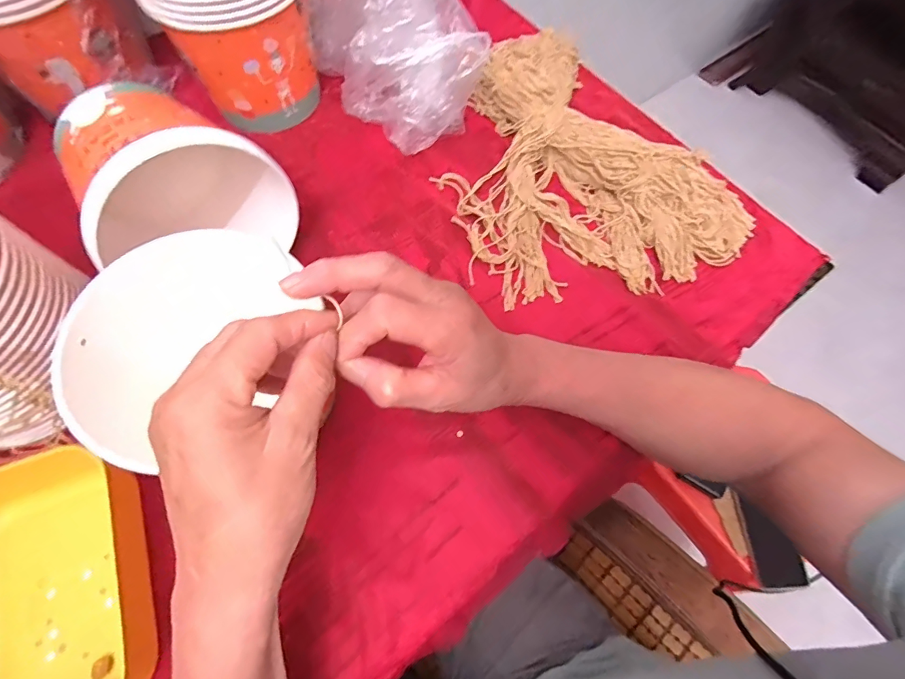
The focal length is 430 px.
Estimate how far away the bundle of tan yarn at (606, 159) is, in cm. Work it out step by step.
Opposite edges: (492, 47), (737, 257)
Physical size ≈ 37.8 cm
Size in pixels = √((737 - 492)² + (257 - 47)²) = 323 px
Distance from the camera = focal length × physical size / size in pixels = 430 × 37.8 / 323 = 50.3 cm
